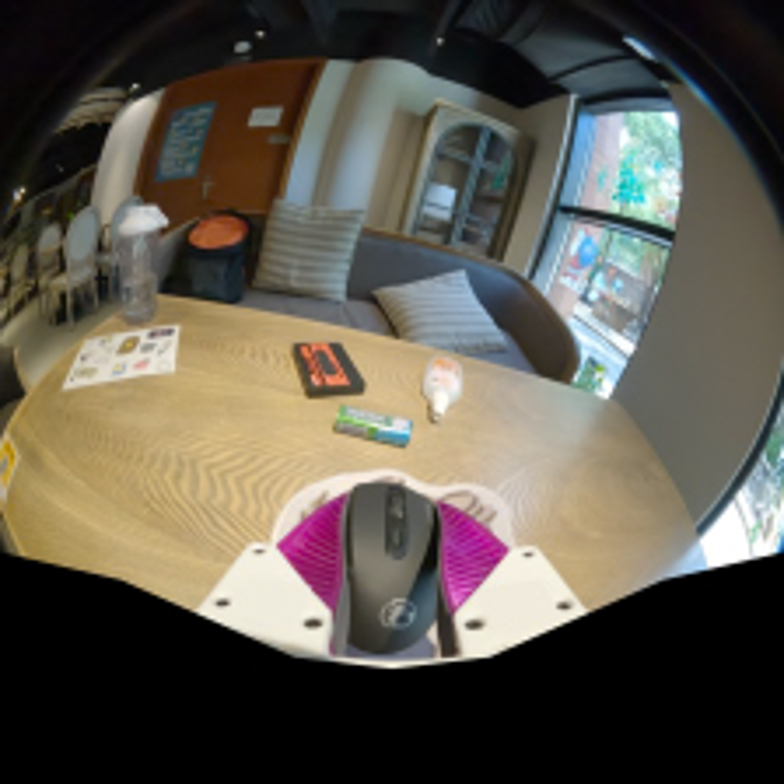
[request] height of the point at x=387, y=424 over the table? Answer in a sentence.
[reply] The point at x=387, y=424 is 0.02 m above the table.
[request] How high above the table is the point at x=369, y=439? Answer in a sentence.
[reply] Measured up from the table, the point at x=369, y=439 is at 0.00 m.
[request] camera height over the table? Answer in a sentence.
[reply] The camera is 0.24 m above the table.
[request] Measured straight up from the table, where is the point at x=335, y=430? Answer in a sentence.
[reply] Measured up from the table, the point at x=335, y=430 is at 0.00 m.
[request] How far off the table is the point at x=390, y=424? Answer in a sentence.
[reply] Relative to the table, the height of the point at x=390, y=424 is 0.02 m.
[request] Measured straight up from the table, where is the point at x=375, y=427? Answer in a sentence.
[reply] The point at x=375, y=427 is 0.02 m above the table.
